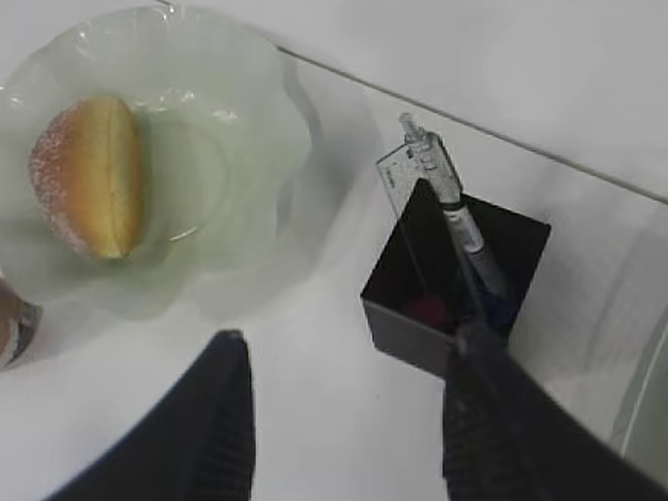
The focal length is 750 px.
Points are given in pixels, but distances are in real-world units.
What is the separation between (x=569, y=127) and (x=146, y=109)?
296 millimetres

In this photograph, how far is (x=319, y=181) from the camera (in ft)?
1.668

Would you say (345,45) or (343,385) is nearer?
(343,385)

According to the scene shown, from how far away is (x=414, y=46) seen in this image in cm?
53.5

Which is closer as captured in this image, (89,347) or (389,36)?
(89,347)

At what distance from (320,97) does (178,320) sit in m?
0.184

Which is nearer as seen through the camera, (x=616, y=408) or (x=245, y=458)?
(x=245, y=458)

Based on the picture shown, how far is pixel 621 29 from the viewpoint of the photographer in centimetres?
51.3

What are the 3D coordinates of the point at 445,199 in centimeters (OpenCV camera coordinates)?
(5.5, -2.5, 37.0)

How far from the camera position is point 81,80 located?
20.52 inches

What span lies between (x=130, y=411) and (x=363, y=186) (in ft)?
0.667

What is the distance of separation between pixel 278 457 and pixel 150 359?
0.102 m

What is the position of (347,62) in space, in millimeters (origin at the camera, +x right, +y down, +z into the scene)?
(9, -137, 540)

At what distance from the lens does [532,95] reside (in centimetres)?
50.7

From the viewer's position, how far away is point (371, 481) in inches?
17.28

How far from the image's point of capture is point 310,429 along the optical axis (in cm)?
45.3

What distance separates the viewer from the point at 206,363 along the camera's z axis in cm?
10.6

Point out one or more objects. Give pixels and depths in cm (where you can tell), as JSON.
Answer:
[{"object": "clear ruler", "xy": [403, 178]}, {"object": "pen", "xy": [448, 193], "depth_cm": 36.7}]
